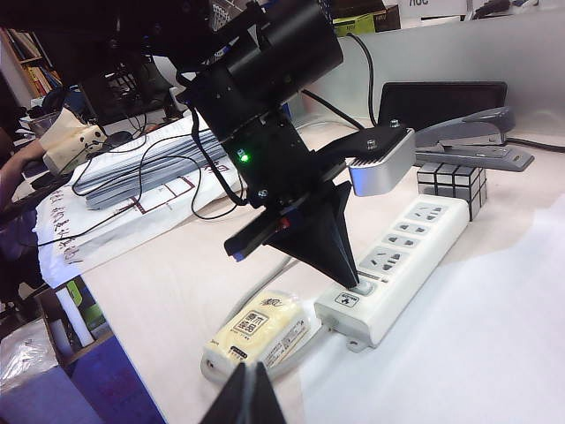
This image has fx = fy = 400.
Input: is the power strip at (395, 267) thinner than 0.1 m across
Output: yes
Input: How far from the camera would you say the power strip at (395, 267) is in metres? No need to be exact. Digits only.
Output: 0.36
